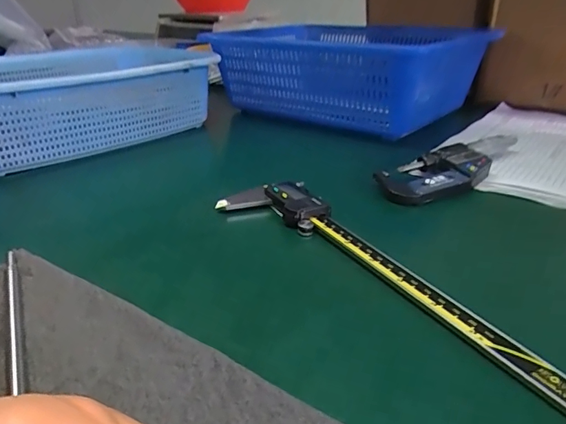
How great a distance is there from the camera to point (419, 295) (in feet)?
0.803

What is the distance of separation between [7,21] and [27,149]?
0.712 metres

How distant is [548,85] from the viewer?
23.21 inches

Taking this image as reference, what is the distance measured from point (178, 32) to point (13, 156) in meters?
0.630

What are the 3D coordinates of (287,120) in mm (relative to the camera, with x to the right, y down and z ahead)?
(6, -122, 593)

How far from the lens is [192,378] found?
19.3cm

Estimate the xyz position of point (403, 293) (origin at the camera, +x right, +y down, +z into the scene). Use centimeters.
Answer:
(6.9, 4.6, 25.2)

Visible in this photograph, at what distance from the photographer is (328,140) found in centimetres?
55.7

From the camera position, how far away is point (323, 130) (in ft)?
1.850

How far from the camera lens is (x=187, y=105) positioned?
21.22 inches

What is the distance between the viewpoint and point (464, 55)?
492 millimetres

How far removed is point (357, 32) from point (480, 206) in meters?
0.405

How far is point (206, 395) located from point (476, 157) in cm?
32.0

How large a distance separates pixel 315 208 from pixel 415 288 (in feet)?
0.345

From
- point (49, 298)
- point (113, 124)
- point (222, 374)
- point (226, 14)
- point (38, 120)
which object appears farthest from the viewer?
point (226, 14)

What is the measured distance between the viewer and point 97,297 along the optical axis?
24.6 cm

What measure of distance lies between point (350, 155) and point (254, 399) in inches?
15.55

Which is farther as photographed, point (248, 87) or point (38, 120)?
point (248, 87)

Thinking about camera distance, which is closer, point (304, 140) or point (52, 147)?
point (52, 147)

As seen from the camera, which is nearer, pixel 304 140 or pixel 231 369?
pixel 231 369

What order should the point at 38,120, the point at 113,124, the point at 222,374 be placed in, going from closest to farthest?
the point at 222,374, the point at 38,120, the point at 113,124

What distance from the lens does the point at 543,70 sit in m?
0.574

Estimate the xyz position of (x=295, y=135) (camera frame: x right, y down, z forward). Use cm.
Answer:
(1.7, -10.1, 59.1)
